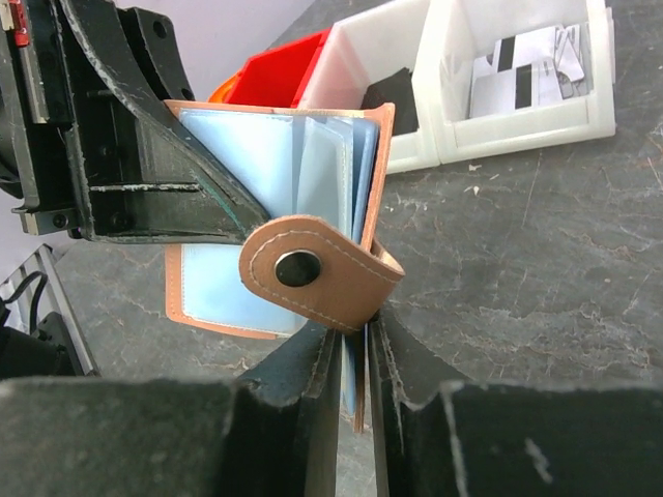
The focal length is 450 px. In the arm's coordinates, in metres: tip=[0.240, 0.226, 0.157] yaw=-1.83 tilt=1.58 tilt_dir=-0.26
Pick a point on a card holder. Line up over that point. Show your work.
Card holder: at (341, 299)
Spot straight below the gripper: (471, 429)
Error right in the picture ≈ 0.016 m (as if seen from straight overhead; perspective puts the point's pixel left of the landing spot)
Error up in the picture ≈ -0.027 m (as if seen from straight overhead; perspective puts the point's pixel above the landing spot)
Picture right, in the arm's axes = (cos(yaw), sin(yaw)) = (cos(-1.83), sin(-1.83)) = (-0.256, -0.967)
Picture up, in the arm's axes = (-sin(yaw), cos(yaw)) = (0.967, -0.256)
Move = error right × picture right + error up × picture up = 0.016 × (-0.256, -0.967) + (-0.027) × (0.967, -0.256) = (-0.030, -0.009) m
Target = tip + move = (0.240, 0.226) + (-0.030, -0.009) = (0.210, 0.217) m
Length of the move = √((-0.030)² + (-0.009)²) = 0.031 m
Lined up before the move (within 0.02 m)? 0.031 ≥ 0.02, so no
